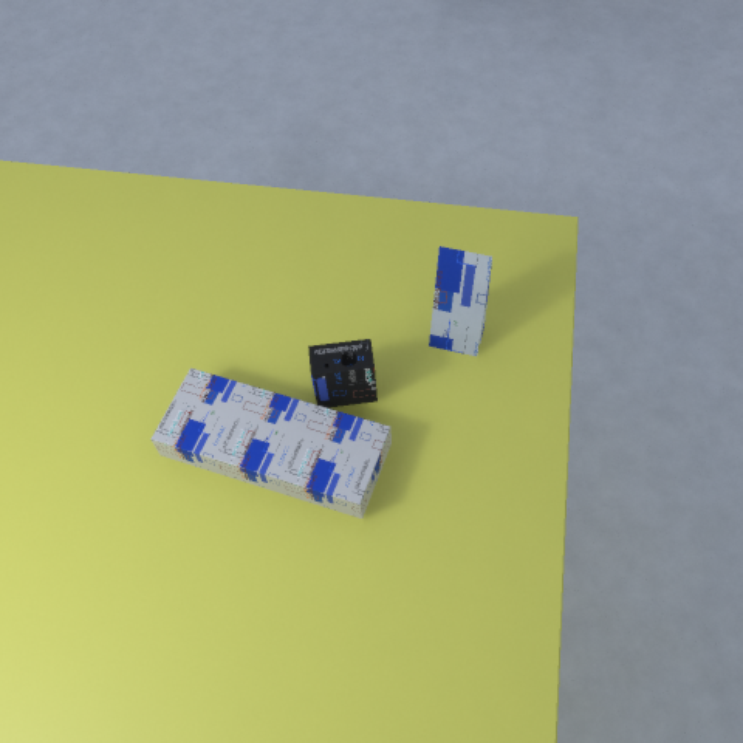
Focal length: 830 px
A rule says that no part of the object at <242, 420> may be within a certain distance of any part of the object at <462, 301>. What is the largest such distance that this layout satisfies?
15 centimeters
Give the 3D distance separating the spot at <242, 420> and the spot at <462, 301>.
30 centimeters
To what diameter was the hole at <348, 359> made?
2 centimeters
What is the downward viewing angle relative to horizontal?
58°
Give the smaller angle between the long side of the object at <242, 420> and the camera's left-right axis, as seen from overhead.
20°
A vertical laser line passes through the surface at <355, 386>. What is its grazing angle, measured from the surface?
0°
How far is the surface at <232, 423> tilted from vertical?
90°
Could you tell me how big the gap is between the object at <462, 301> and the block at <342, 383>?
8 centimeters
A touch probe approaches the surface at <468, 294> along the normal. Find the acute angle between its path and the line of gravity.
73°
